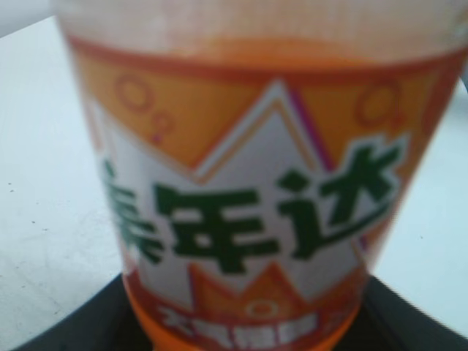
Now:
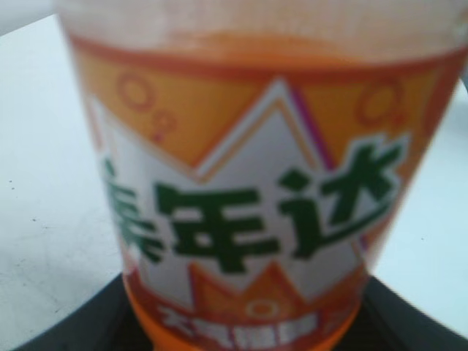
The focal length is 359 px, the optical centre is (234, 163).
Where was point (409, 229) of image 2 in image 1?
[409, 228]
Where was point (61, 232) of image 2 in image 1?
[60, 233]
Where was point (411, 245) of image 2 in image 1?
[411, 244]
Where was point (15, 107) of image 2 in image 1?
[15, 108]
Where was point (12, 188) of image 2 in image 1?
[12, 190]
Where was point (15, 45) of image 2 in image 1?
[15, 47]
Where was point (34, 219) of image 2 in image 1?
[33, 221]
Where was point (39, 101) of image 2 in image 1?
[38, 102]
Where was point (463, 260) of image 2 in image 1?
[463, 259]
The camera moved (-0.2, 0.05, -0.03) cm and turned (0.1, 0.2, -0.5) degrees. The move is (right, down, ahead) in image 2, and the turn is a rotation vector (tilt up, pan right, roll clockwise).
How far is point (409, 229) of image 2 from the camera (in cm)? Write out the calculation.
In image 1: (409, 228)
Lens distortion: small
With the camera's turn undone = (409, 228) rotated by (-0.1, -0.2, 0.5) degrees = (407, 230)
Shift in x = 407 − 409 = -2 px, too small to triangulate
Estimated depth ≈ 24.7 cm
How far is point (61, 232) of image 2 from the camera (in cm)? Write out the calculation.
In image 1: (60, 233)
Lens distortion: small
With the camera's turn undone = (60, 233) rotated by (-0.1, -0.2, 0.5) degrees = (58, 232)
Shift in x = 58 − 61 = -3 px, too small to triangulate
Estimated depth ≈ 23.2 cm
